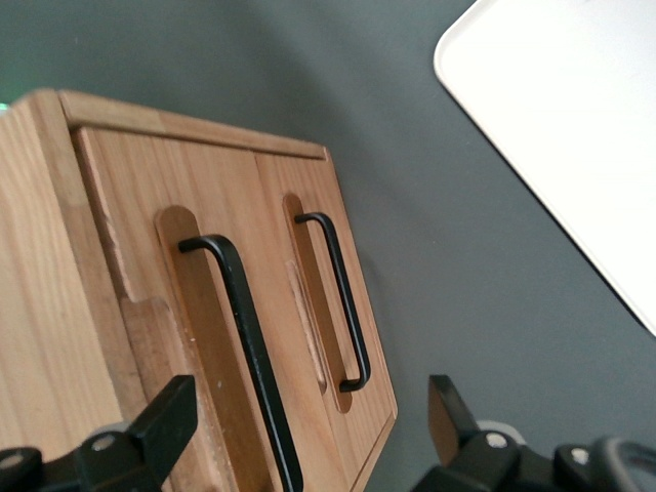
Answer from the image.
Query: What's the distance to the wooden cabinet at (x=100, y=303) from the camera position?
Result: Approximately 17.8 centimetres
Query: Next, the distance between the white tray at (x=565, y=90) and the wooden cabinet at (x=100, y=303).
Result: Approximately 41.3 centimetres
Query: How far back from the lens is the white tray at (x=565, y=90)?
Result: Approximately 36.8 centimetres
